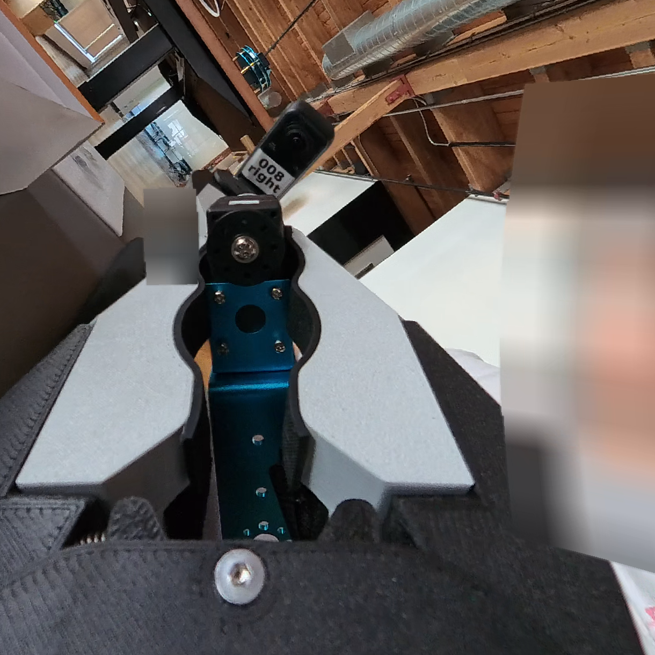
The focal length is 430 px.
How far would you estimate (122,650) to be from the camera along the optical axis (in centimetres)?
4.6

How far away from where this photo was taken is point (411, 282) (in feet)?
13.84

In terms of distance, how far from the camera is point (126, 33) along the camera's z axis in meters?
1.29

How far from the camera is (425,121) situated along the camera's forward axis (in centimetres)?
499.7

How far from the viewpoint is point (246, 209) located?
0.350ft

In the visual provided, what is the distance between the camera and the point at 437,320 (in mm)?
3675

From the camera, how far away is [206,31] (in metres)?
0.91

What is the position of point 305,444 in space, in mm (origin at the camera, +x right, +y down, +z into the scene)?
(-4, 19, 74)

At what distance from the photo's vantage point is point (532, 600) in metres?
0.06

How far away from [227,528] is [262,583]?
0.07 m

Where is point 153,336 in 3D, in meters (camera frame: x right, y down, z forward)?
(-0.037, 0.002, 0.087)

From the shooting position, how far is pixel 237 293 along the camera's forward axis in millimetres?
112

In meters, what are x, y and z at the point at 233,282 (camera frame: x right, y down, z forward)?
(-0.026, -0.012, 0.112)
